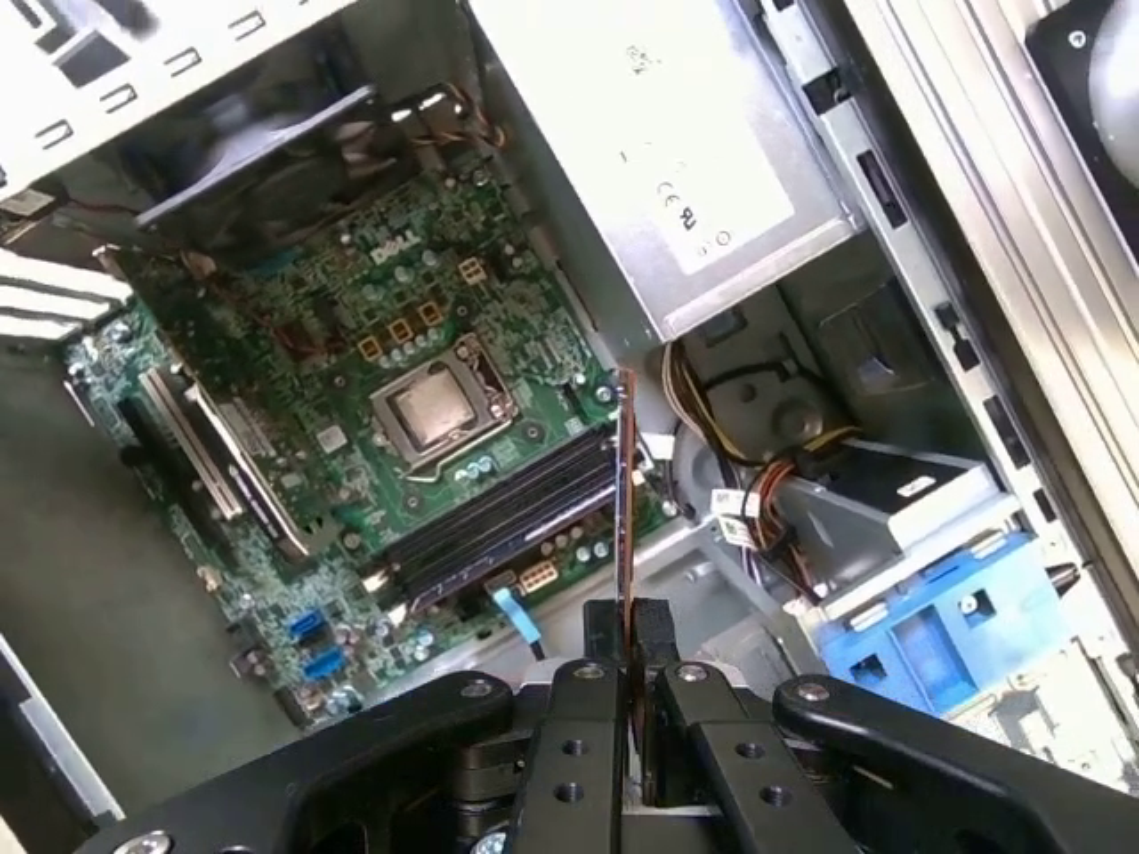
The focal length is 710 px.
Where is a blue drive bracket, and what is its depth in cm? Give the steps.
Pixel: (974, 618)
Opposite edges: (917, 577), (980, 691)
Size in pixels = √((980 - 917)² + (691 - 577)²) = 130 px
True size ≈ 4.3 cm
Distance from the camera = focal length × true size / size in pixels = 710 × 4.3 / 130 = 23.5 cm
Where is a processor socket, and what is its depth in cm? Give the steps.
Pixel: (452, 401)
Opposite edges: (388, 440), (497, 373)
Size in pixels = √((497 - 388)² + (440 - 373)²) = 128 px
True size ≈ 6.8 cm
Distance from the camera = focal length × true size / size in pixels = 710 × 6.8 / 128 = 37.7 cm
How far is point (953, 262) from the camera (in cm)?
22.7
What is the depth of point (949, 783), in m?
0.088
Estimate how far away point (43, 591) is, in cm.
28.1
